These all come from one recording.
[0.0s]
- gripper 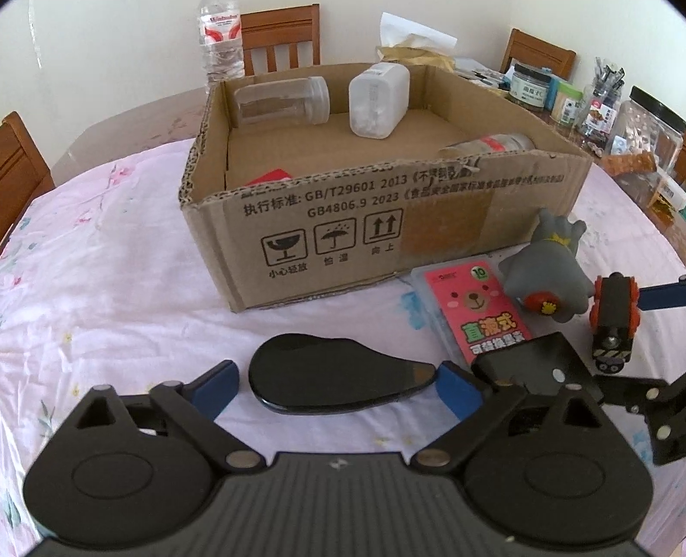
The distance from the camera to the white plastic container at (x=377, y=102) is 10 inches.
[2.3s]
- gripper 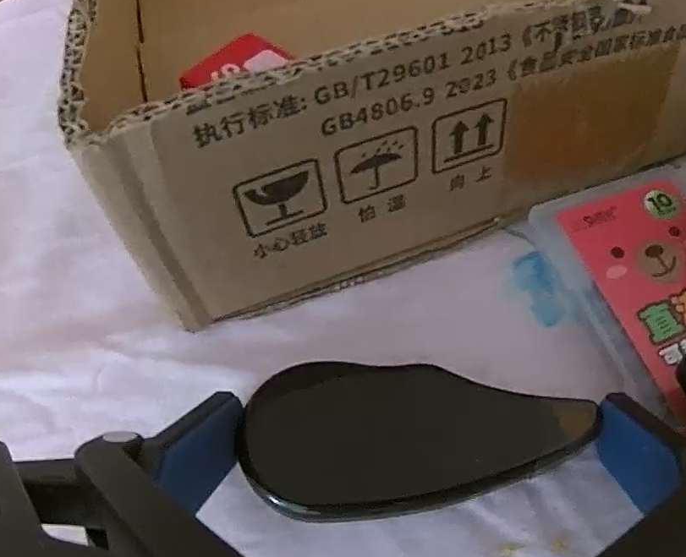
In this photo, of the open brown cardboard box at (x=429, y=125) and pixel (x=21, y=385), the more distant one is pixel (x=21, y=385).
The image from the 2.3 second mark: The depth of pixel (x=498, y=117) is 6 inches.
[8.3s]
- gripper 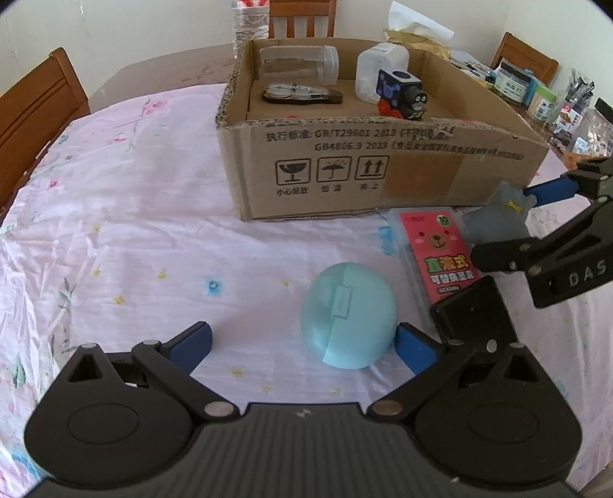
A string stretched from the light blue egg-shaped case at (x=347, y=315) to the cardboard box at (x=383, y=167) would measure 4 inches.
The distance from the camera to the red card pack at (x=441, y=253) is 7 inches.
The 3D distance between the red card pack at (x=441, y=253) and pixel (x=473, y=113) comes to 8 inches.
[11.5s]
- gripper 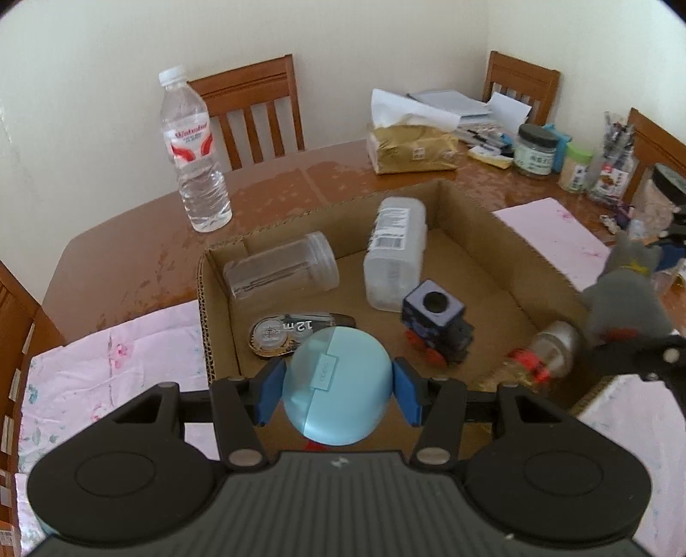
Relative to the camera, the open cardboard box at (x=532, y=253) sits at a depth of 9 inches.
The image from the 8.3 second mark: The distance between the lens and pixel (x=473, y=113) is 10 inches.
